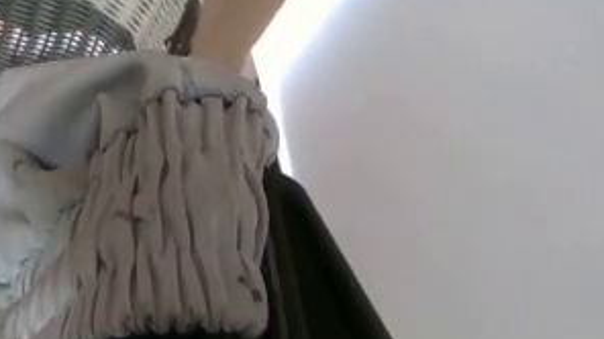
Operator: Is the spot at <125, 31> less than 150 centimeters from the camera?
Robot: Yes.
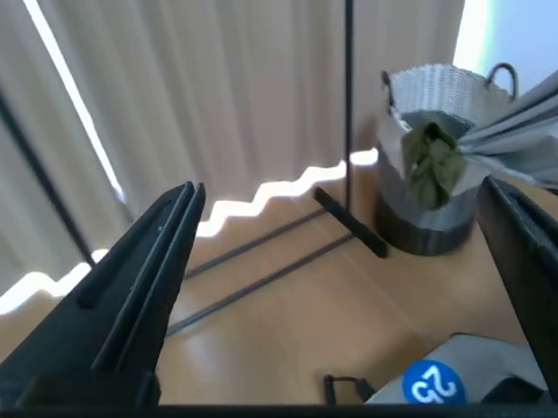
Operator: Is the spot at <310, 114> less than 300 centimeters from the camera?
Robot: Yes.
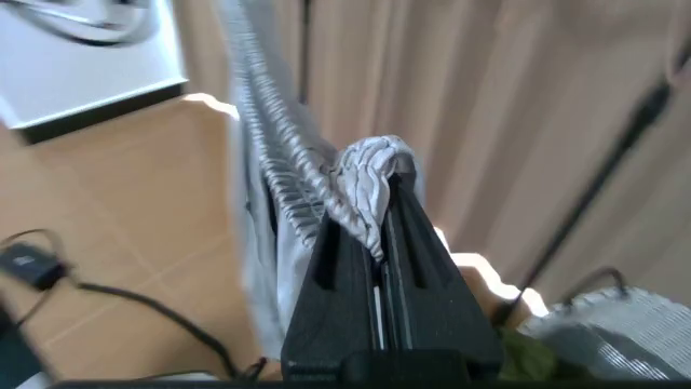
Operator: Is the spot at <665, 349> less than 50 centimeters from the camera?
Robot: No.
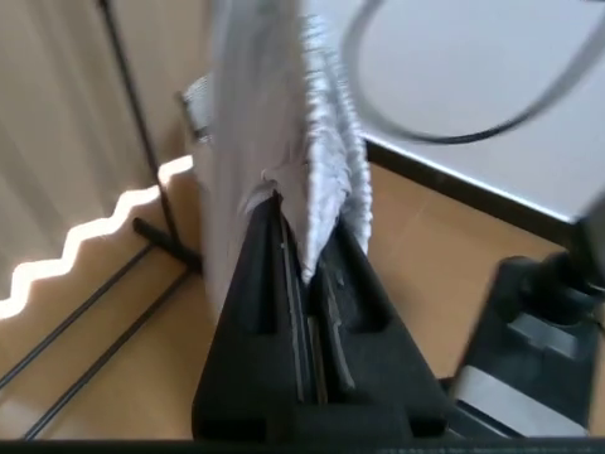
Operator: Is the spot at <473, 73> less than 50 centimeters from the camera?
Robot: No.
